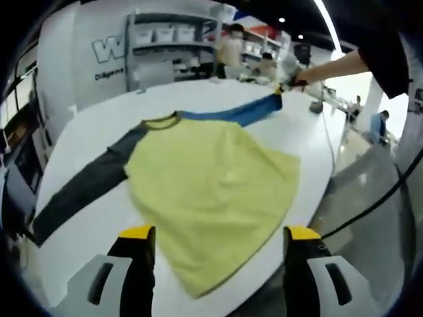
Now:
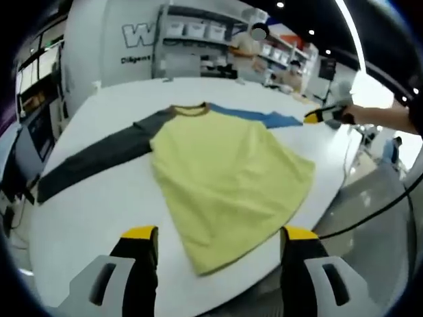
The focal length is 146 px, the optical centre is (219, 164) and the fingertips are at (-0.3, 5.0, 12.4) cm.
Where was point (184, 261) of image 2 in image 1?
[178, 286]
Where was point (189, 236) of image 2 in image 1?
[179, 262]
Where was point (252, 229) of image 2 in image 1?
[240, 244]
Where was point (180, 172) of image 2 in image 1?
[157, 196]
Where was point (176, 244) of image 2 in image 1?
[168, 270]
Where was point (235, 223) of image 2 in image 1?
[221, 241]
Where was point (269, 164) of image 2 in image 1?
[249, 169]
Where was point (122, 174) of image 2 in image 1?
[104, 207]
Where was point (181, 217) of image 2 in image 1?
[167, 244]
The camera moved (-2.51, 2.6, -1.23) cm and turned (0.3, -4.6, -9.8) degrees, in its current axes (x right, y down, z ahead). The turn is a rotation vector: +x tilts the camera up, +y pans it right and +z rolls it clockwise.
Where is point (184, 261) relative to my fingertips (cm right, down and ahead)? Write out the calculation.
Same point in image 1: (178, 286)
Lens distortion: too large to triangulate
Estimated depth ~ 15.1 cm
Right of the camera ~ -4.3 cm
Down from the camera ~ 12.2 cm
Offset = (right, down, depth) - fingertips = (-4.3, 12.2, 15.1) - (-0.3, 5.0, 12.4) = (-4.0, 7.2, 2.7) cm
Would the fingertips close on that exact spot? no
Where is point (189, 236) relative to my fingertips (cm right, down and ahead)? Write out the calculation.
Same point in image 1: (179, 262)
Lens distortion: too large to triangulate
Estimated depth ~ 17.5 cm
Right of the camera ~ -3.9 cm
Down from the camera ~ 9.5 cm
Offset = (right, down, depth) - fingertips = (-3.9, 9.5, 17.5) - (-0.3, 5.0, 12.4) = (-3.6, 4.5, 5.1) cm
Would the fingertips close on that exact spot? no
